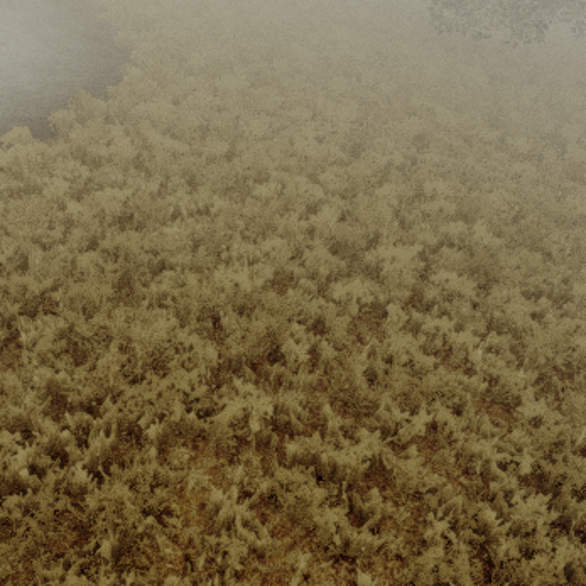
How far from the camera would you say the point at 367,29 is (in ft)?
76.3

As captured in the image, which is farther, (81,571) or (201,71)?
(201,71)

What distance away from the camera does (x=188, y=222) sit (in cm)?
820

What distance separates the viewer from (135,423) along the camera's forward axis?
221 inches

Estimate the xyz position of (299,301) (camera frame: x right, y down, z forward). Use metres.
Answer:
(0.09, 0.08, 7.29)

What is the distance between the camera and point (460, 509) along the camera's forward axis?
17.2 ft

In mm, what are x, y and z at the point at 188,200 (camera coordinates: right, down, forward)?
(-1739, -1576, 8876)

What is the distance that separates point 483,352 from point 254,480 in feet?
12.4

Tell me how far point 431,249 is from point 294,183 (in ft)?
8.64

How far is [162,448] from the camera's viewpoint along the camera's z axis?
5533 mm

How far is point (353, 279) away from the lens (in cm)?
776

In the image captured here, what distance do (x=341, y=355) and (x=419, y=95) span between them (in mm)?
11442

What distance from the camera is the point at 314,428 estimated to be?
19.9 ft

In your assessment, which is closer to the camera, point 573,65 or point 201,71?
point 201,71

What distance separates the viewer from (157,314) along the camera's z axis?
6.51 meters

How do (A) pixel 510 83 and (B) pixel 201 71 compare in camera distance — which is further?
(A) pixel 510 83

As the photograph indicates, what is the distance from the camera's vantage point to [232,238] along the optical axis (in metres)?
8.66

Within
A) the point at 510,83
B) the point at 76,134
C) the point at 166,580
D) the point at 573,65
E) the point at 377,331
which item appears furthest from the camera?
the point at 573,65

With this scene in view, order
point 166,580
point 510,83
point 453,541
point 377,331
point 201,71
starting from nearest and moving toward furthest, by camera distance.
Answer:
point 166,580 < point 453,541 < point 377,331 < point 201,71 < point 510,83

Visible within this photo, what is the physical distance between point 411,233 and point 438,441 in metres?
4.06

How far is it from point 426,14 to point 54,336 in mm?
30526

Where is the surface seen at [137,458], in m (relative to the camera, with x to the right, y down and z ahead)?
(-1.44, 1.51, 5.14)

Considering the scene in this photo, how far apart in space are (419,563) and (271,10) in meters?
22.1
